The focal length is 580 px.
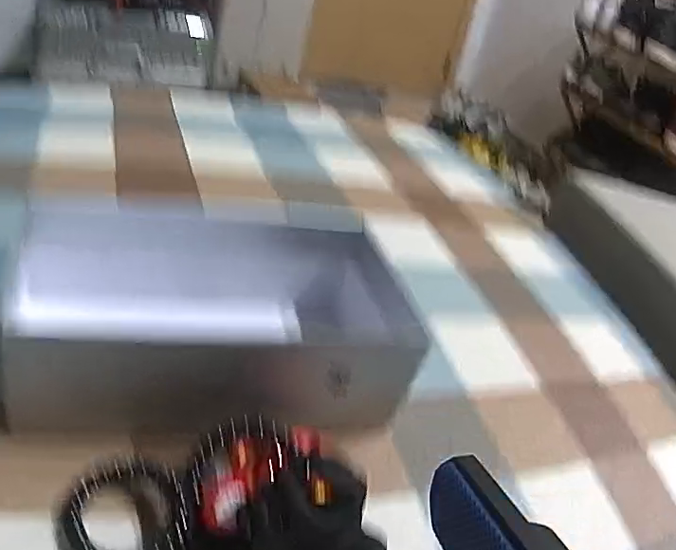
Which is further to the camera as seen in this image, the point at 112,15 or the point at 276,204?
the point at 112,15

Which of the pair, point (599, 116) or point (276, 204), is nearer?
point (276, 204)

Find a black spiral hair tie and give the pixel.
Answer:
(109, 519)

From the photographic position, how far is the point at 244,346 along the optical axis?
22.0cm

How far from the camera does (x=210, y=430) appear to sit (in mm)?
244

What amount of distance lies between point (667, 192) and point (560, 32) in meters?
0.89

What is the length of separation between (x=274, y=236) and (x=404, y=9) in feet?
7.54

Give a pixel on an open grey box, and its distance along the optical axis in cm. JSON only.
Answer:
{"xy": [209, 314], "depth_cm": 31.7}

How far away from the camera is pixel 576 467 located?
309mm

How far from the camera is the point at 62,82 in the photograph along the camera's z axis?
1.32m

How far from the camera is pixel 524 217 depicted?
0.59 meters

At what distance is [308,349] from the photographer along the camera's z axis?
231 mm

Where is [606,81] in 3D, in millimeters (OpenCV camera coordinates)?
(838, -567, 1564)

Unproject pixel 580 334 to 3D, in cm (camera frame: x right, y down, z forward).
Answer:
(19.3, 4.3, 43.0)

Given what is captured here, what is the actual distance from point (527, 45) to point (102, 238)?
2.33m

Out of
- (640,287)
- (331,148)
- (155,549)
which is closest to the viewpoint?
(155,549)

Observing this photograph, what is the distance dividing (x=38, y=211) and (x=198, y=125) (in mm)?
307

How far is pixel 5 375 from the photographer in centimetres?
19.2

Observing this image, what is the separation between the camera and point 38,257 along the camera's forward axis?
269mm

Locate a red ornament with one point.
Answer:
[247, 470]
